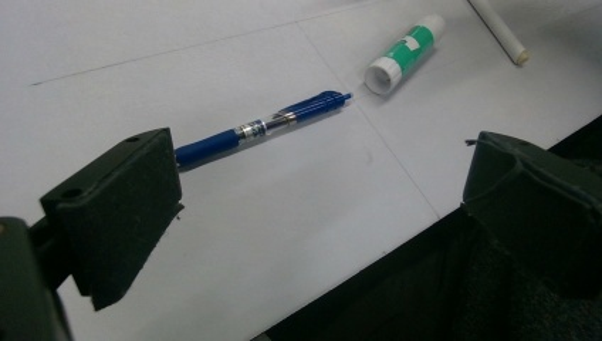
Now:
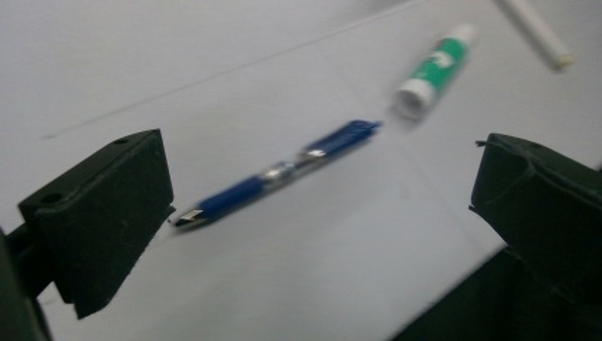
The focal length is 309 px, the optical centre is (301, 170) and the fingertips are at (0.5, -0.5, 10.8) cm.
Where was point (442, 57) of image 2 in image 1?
[411, 40]
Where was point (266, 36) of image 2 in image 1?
[251, 13]
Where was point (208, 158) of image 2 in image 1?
[188, 113]
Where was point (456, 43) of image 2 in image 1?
[424, 30]
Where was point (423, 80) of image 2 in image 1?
[394, 59]
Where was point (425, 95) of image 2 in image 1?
[394, 73]
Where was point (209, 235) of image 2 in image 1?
[185, 179]
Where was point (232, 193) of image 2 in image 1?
[208, 143]
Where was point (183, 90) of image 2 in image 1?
[170, 53]
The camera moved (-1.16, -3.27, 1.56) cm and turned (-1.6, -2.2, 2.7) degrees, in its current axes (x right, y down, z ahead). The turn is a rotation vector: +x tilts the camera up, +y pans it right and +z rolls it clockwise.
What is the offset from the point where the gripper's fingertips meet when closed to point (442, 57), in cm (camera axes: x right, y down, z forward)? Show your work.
In image 1: (411, 40)
Lens distortion: small
With the camera's turn undone = (411, 40) rotated by (1.6, 2.2, -2.7) degrees = (419, 22)
Parallax in y = 22 − 57 = -35 px
Pixels from centre = 22 − 170 = -148 px
Depth = (focal length × move down − pixels from centre × move ahead) ÷ parallax = (309 × (-3.27) − (-148) × 1.56) ÷ (-35) = (-1010.43 − (-230.88)) ÷ (-35) = -779.55 ÷ (-35) = 22.3 cm
Right of the camera = (x − centre x) × depth ÷ focal length = (442 − 301) × 22.3 ÷ 309 = 10.2 cm
Down from the camera = (y − centre y) × depth ÷ focal length = (57 − 170) × 22.3 ÷ 309 = -8.2 cm
From the fingertips = (right, down, depth) − fingertips = (10.2, -8.2, 22.3) − (0.5, -0.5, 10.8) = (9.7, -7.7, 11.5) cm
If I closed now, would that point be between the fingertips? no
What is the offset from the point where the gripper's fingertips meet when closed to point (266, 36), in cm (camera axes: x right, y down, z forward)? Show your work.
In image 1: (251, 13)
Lens distortion: small
With the camera's turn undone = (251, 13) rotated by (1.6, 2.2, -2.7) degrees = (255, 5)
Parallax in y = 5 − 36 = -31 px
Pixels from centre = 5 − 170 = -165 px
Depth = (focal length × move down − pixels from centre × move ahead) ÷ parallax = (309 × (-3.27) − (-165) × 1.56) ÷ (-31) = (-1010.43 − (-257.4)) ÷ (-31) = -753.03 ÷ (-31) = 24.3 cm
Right of the camera = (x − centre x) × depth ÷ focal length = (266 − 301) × 24.3 ÷ 309 = -2.8 cm
Down from the camera = (y − centre y) × depth ÷ focal length = (36 − 170) × 24.3 ÷ 309 = -10.5 cm
From the fingertips = (right, down, depth) − fingertips = (-2.8, -10.5, 24.3) − (0.5, -0.5, 10.8) = (-3.3, -10.0, 13.5) cm
If I closed now, would that point be between the fingertips? no
